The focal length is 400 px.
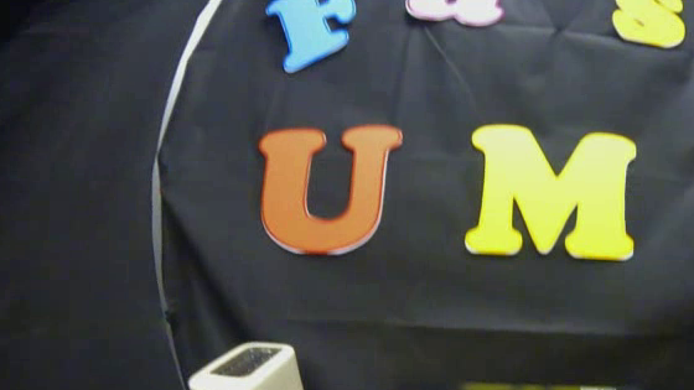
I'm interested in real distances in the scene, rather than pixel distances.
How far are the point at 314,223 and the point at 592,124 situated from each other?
60.5 cm

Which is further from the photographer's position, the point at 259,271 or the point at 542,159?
the point at 259,271

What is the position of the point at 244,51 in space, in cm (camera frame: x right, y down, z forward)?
(-32.2, -45.2, 100.7)

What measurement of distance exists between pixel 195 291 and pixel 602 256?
92.8 cm

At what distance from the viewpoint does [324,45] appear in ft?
3.044

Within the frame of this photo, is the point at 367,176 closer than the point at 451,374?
No

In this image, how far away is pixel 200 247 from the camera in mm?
932

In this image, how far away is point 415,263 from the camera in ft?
2.413

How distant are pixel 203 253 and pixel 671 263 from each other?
102.2cm

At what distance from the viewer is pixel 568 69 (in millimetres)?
711

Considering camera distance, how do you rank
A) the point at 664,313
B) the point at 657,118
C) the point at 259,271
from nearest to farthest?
the point at 664,313 → the point at 657,118 → the point at 259,271

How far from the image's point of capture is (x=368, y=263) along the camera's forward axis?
2.527 ft

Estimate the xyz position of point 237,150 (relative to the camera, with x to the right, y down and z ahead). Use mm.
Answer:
(-274, -133, 941)

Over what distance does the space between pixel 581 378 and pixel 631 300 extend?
202 mm

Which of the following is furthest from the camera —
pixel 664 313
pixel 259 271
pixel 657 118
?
pixel 259 271

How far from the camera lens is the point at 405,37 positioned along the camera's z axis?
85.5cm

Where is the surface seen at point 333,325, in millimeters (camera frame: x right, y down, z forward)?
(-37, 291, 775)

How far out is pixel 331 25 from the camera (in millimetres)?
935

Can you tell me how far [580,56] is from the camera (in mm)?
707

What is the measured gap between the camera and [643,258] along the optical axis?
0.566 metres

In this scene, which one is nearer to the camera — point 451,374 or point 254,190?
point 451,374

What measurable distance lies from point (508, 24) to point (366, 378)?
91.9 cm

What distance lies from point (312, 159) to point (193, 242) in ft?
1.212
